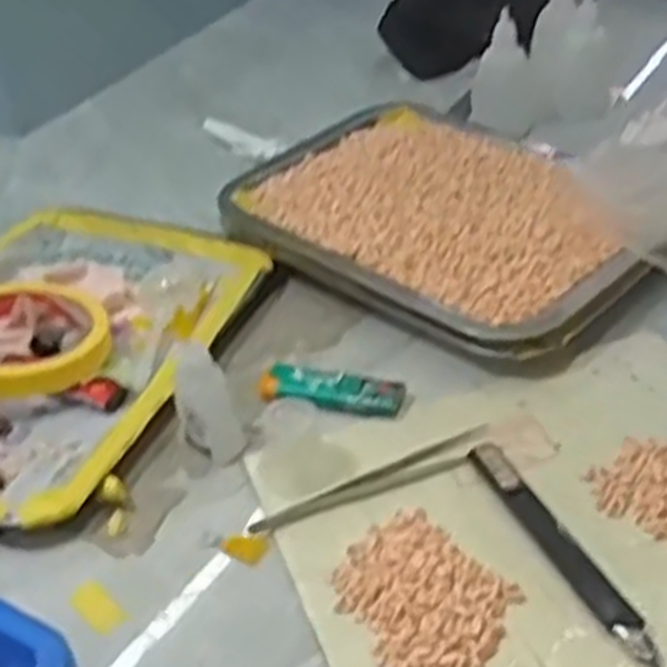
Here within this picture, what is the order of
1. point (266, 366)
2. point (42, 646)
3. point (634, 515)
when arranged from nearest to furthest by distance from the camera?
1. point (42, 646)
2. point (634, 515)
3. point (266, 366)

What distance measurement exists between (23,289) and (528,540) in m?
0.336

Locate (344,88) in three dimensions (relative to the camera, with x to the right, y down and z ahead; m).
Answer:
(0.012, -0.234, 0.981)

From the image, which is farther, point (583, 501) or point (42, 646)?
point (583, 501)

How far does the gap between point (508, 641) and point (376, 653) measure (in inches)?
2.18

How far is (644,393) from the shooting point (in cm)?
50.2

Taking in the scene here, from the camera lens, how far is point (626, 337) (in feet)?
1.768

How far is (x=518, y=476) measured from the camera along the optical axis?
46.4 centimetres

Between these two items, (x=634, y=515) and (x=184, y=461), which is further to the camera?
(x=184, y=461)

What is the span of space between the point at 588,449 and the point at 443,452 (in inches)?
2.82

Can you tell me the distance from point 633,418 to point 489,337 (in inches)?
3.37

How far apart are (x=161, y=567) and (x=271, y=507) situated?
0.195ft

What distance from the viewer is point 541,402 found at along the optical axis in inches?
20.01

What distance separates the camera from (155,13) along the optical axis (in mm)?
986

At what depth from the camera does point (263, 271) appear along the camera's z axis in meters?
0.600

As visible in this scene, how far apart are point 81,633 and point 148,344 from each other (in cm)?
19.2

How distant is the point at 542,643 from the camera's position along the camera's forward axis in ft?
1.289

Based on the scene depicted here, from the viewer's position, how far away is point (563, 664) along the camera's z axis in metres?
0.384

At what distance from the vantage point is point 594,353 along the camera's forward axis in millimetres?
534

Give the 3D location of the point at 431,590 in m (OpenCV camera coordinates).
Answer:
(0.042, 0.111, 0.412)

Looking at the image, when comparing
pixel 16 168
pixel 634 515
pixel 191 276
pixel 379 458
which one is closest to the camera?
pixel 634 515

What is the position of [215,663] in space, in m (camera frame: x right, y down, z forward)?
(-0.050, 0.141, 0.407)

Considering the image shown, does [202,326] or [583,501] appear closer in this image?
[583,501]
